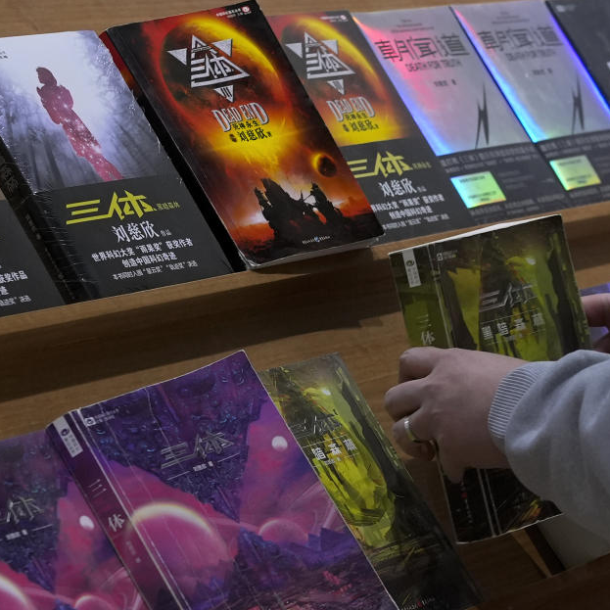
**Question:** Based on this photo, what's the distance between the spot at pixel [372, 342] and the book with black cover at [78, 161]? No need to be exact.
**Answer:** Approximately 28 cm

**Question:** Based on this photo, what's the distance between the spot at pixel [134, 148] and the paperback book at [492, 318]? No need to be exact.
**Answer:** Approximately 29 cm

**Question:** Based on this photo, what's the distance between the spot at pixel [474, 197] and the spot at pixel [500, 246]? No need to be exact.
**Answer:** Approximately 12 cm

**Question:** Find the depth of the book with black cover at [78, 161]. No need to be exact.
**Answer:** Approximately 114 cm

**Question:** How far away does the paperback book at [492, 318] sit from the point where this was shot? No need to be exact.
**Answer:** Approximately 121 cm

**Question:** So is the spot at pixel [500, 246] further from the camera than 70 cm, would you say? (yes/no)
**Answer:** Yes

